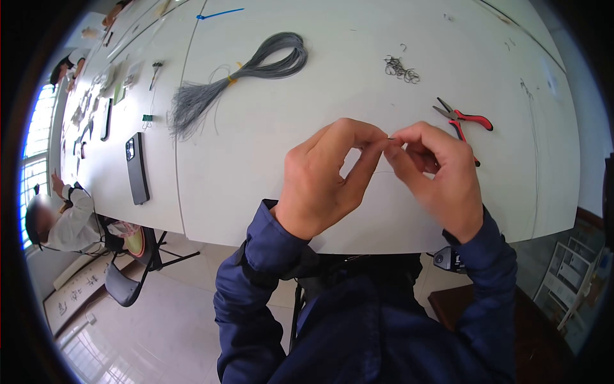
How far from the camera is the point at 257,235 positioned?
0.656ft

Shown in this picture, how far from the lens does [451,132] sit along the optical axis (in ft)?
0.753

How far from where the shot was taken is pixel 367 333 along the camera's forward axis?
23.0cm

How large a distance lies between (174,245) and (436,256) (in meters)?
1.772

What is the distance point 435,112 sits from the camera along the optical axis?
0.227 metres

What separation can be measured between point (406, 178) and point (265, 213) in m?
0.145

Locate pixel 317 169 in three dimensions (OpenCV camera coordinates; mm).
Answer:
(-2, -22, 130)

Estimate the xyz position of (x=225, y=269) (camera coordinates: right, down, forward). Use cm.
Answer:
(-13.4, 9.5, 24.3)

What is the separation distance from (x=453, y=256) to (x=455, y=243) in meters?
0.055

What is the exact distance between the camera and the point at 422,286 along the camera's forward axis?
118.4 centimetres

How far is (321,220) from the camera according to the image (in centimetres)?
16.8

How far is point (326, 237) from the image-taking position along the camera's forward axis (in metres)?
0.286

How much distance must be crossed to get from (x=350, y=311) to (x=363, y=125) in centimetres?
26.1

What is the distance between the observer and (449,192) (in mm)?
142

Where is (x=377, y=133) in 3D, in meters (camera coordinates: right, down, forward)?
(0.045, -0.055, 0.144)

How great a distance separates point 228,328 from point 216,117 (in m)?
0.324

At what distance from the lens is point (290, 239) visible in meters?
0.190
